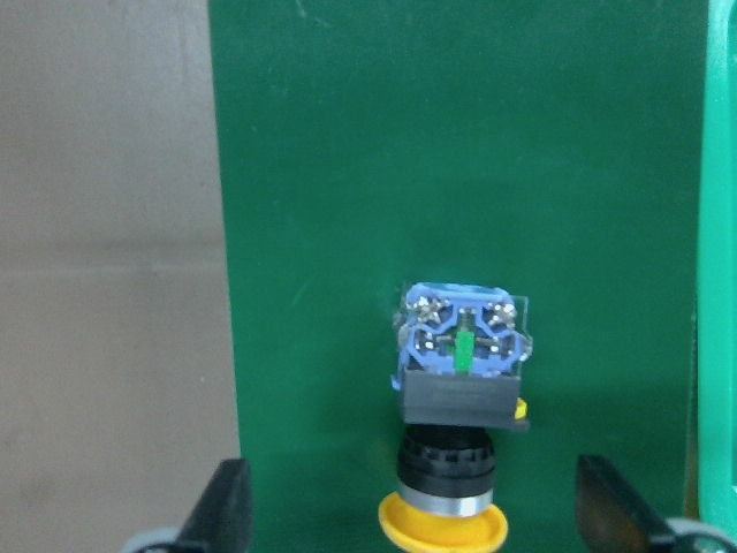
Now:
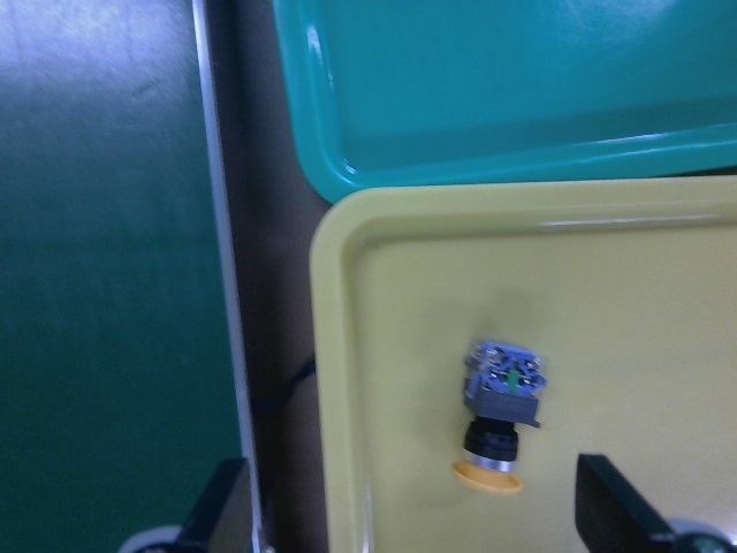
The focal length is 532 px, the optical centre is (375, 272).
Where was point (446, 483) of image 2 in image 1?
out of view
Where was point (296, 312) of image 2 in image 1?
out of view
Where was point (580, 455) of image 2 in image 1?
on the gripper
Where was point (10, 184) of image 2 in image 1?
out of view
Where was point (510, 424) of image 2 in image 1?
moved
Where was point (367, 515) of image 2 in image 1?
out of view
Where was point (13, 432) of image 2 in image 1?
out of view
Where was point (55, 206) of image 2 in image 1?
out of view
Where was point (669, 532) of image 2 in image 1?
on the gripper
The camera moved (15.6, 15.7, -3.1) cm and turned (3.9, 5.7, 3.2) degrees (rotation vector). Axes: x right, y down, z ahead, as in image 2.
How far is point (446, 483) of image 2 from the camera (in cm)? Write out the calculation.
In image 1: out of view, so can't triangulate
Depth by eye ≈ 30.7 cm
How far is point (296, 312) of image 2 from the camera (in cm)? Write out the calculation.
In image 1: out of view, so can't triangulate
Depth by eye ≈ 29.3 cm
